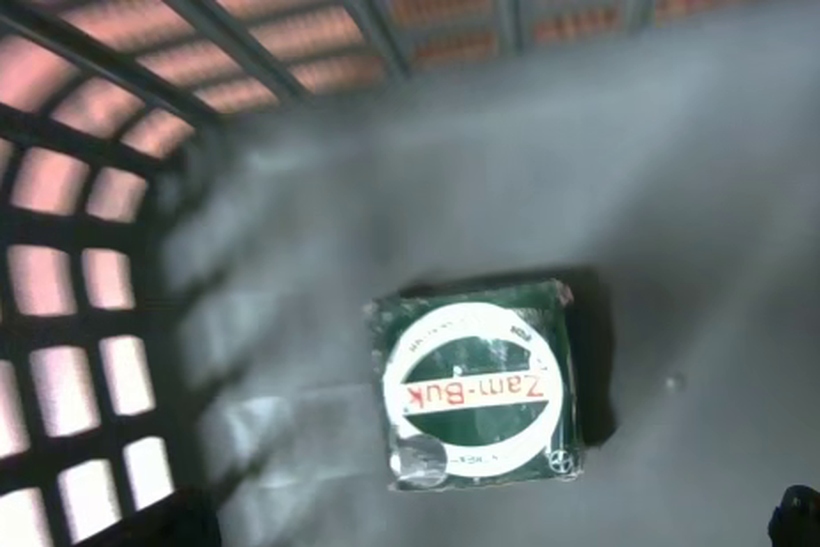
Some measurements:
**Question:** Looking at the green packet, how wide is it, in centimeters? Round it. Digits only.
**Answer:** 6

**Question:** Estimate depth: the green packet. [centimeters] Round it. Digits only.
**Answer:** 18

